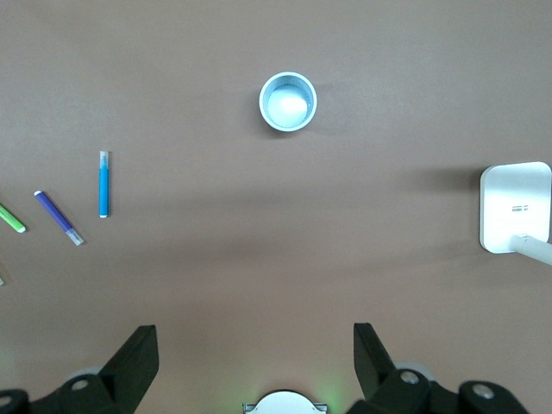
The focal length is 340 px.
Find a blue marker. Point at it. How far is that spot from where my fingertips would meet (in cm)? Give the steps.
Where the fingertips would meet: at (256, 329), depth ≈ 16.4 cm
Blue marker: at (43, 198), depth ≈ 65.9 cm
Forward = object depth − fingertip depth = 65.9 − 16.4 = 49.5 cm
Right of the fingertips ≈ -45.7 cm
Down from the fingertips ≈ -7.9 cm
Total distance = √(forward² + right² + down²) = √(49.5² + (-45.7)² + (-7.9)²) = 67.8 cm
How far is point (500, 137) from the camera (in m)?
0.607
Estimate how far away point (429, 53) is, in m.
0.585
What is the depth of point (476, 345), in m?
0.689
